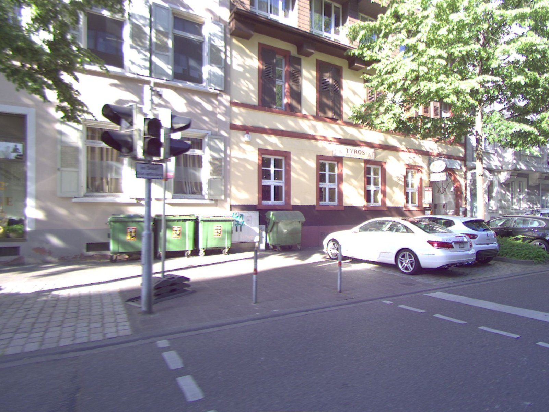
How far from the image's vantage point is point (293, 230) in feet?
41.4

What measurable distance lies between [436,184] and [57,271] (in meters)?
19.8

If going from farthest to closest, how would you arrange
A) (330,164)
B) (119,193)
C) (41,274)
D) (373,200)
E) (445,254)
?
(373,200), (330,164), (119,193), (41,274), (445,254)

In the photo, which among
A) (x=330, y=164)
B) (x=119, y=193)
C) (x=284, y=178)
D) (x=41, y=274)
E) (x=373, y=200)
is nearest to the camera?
(x=41, y=274)

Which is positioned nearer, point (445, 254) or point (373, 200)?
point (445, 254)

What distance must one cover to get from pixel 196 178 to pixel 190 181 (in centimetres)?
30

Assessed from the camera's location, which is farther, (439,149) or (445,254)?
(439,149)

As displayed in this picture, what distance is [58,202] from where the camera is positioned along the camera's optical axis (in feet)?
33.3

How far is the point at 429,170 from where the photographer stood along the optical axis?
18078 millimetres

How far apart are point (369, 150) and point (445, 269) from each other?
800cm

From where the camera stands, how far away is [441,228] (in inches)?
337

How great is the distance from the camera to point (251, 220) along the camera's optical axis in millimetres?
12591

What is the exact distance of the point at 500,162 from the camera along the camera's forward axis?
21197 millimetres

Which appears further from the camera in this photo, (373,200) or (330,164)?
(373,200)

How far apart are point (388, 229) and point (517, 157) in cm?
1805

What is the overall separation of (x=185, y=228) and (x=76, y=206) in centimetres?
317

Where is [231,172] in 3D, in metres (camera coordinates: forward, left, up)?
(12.68, 1.60, 1.20)

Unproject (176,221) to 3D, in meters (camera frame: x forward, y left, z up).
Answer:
(10.91, 3.09, -0.48)

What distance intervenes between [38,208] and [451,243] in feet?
36.5

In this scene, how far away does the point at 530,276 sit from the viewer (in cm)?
808

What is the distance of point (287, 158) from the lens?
13798 millimetres

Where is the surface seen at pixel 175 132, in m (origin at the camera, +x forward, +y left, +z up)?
(5.60, 1.61, 1.15)

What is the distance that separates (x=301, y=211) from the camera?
14182mm
